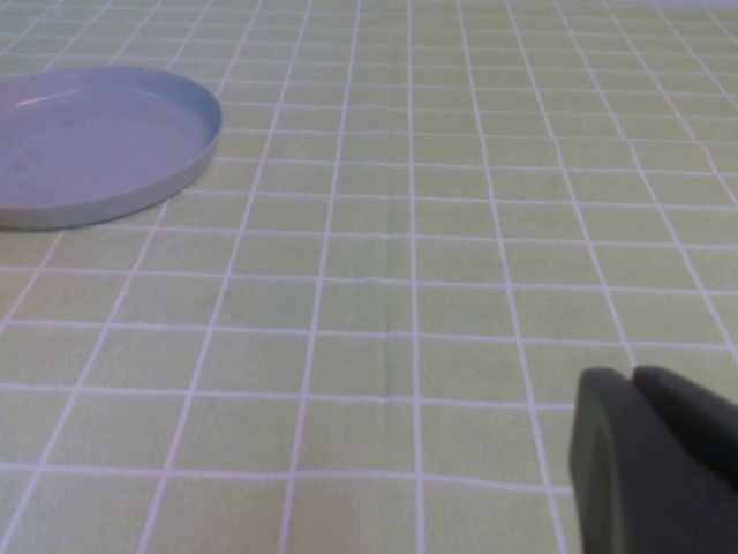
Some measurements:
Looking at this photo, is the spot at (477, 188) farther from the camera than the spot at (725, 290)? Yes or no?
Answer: Yes.
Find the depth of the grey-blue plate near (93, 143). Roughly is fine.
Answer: 18 in.
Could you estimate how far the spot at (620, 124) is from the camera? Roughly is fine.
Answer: 20 in.
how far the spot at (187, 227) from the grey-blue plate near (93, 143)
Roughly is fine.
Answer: 5 in.
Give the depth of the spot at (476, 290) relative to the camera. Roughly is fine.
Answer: 14 in.
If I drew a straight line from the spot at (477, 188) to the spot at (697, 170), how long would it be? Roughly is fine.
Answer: 6 in.
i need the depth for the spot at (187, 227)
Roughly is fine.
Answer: 15 in.
